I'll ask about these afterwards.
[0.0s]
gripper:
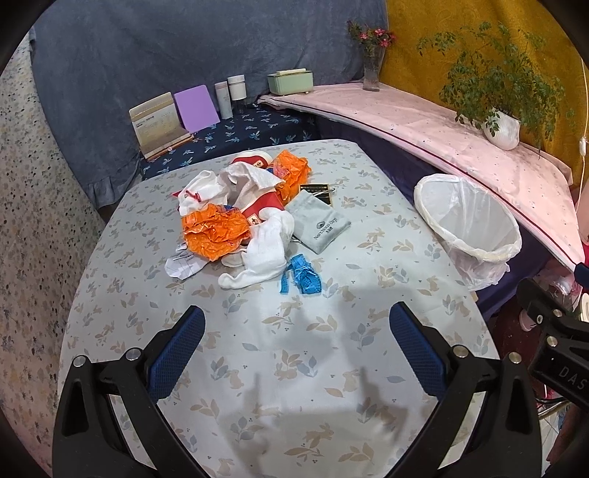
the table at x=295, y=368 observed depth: 8.2 inches.
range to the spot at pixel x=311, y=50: 35.1 inches.
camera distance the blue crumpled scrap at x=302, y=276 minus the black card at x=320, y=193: -3.7 inches.
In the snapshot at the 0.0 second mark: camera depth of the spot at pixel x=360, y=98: 33.0 inches.
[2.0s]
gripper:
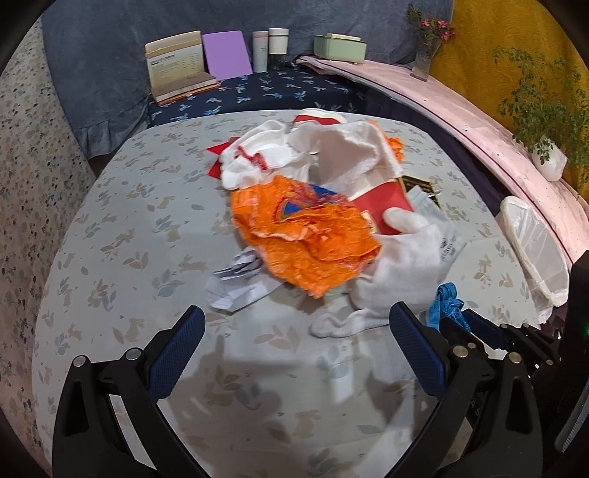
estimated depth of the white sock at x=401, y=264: 6.0 inches.
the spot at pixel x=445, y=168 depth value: 12.8 inches.
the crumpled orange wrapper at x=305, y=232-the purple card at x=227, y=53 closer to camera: The crumpled orange wrapper.
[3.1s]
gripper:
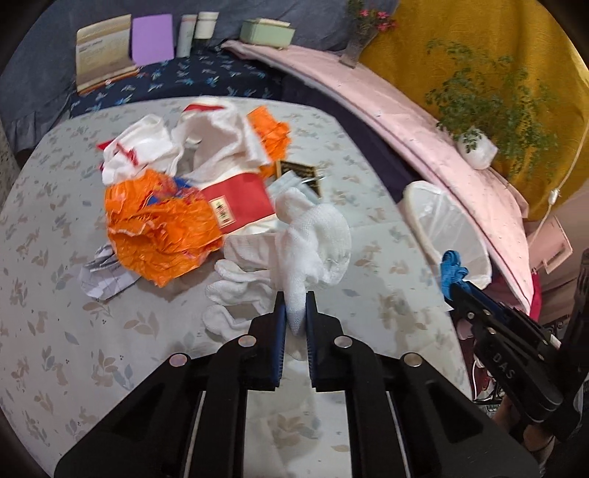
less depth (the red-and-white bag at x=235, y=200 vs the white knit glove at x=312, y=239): The white knit glove.
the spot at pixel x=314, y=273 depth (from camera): 4.7 inches.
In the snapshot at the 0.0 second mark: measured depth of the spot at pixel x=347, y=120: 24.8 inches.
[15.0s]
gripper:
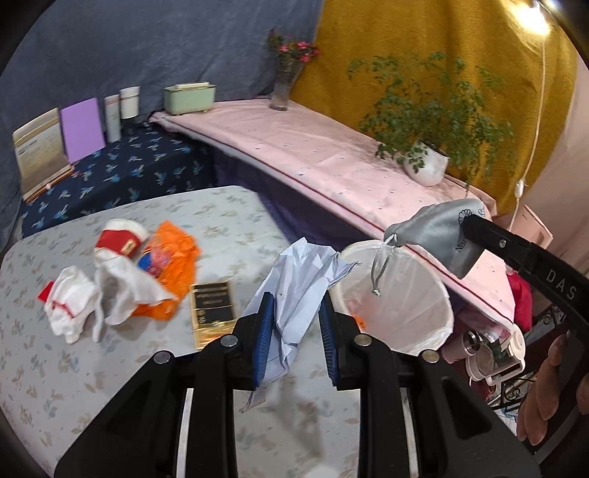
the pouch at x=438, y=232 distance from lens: 5.6 inches.
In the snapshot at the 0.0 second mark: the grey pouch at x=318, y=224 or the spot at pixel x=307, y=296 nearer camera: The spot at pixel x=307, y=296.
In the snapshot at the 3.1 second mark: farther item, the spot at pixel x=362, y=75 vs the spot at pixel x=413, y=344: The spot at pixel x=362, y=75.
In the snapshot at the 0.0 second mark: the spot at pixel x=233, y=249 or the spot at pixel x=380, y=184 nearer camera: The spot at pixel x=233, y=249.
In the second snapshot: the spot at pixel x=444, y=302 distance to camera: 6.2 inches.
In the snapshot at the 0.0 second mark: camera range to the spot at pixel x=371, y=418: 6.4 inches.
